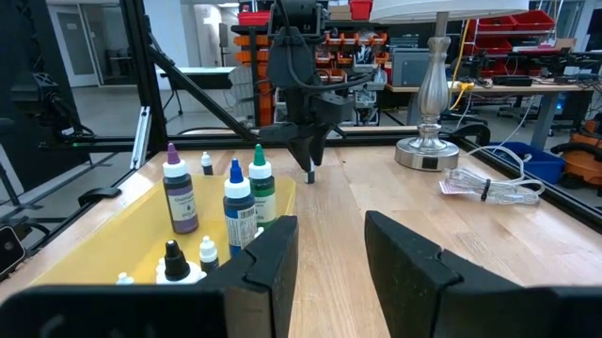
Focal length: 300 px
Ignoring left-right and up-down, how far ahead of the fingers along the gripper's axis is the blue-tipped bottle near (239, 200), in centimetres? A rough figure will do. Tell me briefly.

The blue-tipped bottle near (239, 200): 19 cm.

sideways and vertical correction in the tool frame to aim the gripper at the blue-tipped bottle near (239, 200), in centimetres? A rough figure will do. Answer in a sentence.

Aligning the claw with the blue-tipped bottle near (239, 200) in the gripper's frame takes 8 cm left and 9 cm down.

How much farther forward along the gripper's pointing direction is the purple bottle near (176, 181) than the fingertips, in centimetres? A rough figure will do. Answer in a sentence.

I'd say 25 cm.

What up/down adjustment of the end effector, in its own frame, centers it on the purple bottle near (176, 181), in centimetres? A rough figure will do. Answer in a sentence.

The TCP, moving up or down in the gripper's own frame to center on the purple bottle near (176, 181), needs to go 9 cm down.

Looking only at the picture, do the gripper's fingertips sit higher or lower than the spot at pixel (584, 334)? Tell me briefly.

The gripper's fingertips are higher in the picture.

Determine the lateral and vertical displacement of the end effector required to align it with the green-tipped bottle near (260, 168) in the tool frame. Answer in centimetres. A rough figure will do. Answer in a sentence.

Move the gripper 6 cm left and 7 cm down.

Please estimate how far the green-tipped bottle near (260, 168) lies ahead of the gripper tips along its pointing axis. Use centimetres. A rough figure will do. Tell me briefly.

24 cm in the pointing direction.

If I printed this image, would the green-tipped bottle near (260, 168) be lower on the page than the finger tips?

No.

